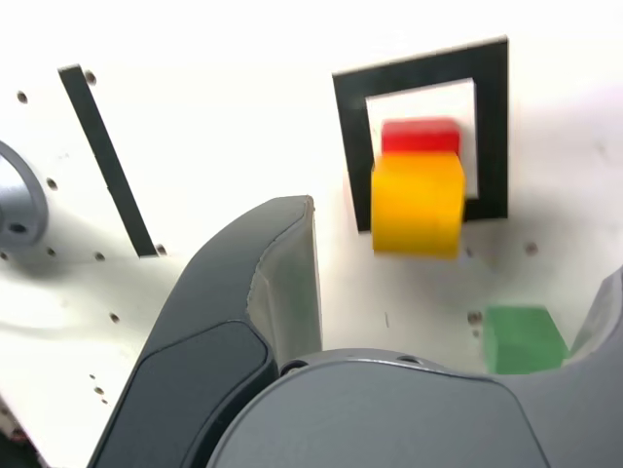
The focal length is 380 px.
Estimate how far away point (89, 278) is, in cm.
34.5
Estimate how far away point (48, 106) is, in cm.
27.9
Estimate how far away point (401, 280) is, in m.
0.278
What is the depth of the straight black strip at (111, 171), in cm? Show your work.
True size ~ 14.8 cm
Opposite edges: (68, 68), (147, 255)
Apparent size = sqrt((147 - 68)**2 + (255 - 68)**2) = 203 px
Distance from the camera = focal length * true size / apparent size = 380 * 14.8 / 203 = 27.7 cm
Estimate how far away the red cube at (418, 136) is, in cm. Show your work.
True size ~ 3.9 cm
Opposite edges: (382, 136), (460, 136)
Apparent size = 460 - 382 = 78 px
Distance from the camera = focal length * true size / apparent size = 380 * 3.9 / 78 = 19.0 cm
